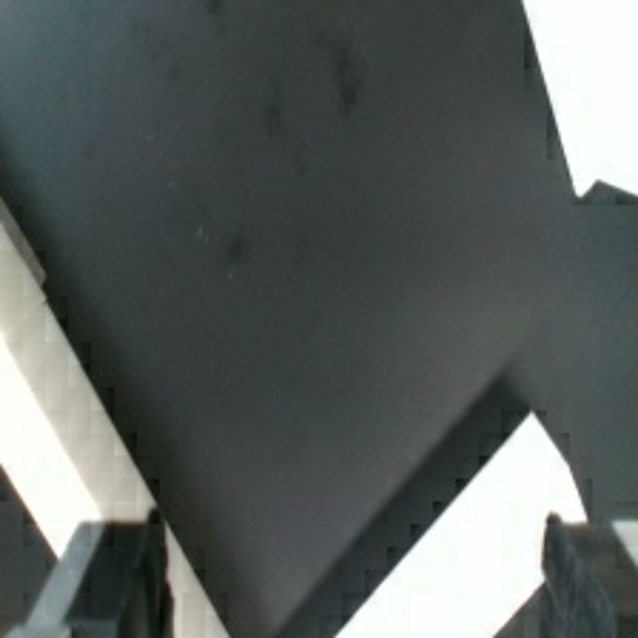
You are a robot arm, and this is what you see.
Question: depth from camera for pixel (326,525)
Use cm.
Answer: 21.2 cm.

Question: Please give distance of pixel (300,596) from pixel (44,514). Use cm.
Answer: I'd say 11.1 cm.

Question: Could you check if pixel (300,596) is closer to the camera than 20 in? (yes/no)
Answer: Yes.

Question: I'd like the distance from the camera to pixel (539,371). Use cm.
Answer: About 20.5 cm from the camera.

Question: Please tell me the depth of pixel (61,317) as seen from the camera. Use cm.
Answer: Pixel (61,317) sits about 18.9 cm away.

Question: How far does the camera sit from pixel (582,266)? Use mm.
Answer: Depth: 198 mm.

